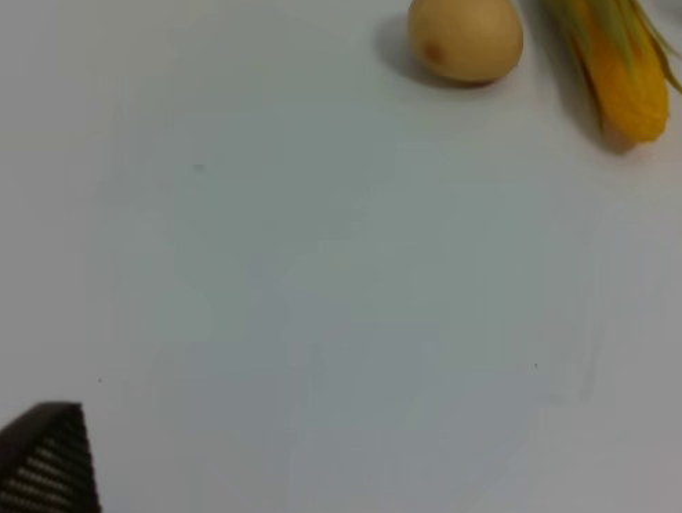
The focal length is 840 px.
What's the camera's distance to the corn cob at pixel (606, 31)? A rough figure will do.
49 centimeters

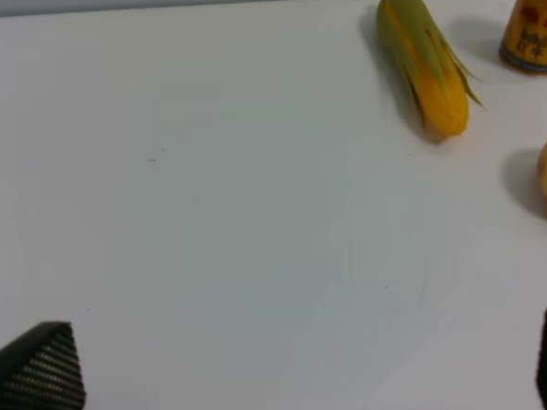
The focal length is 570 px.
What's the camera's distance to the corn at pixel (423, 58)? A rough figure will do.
50 centimeters

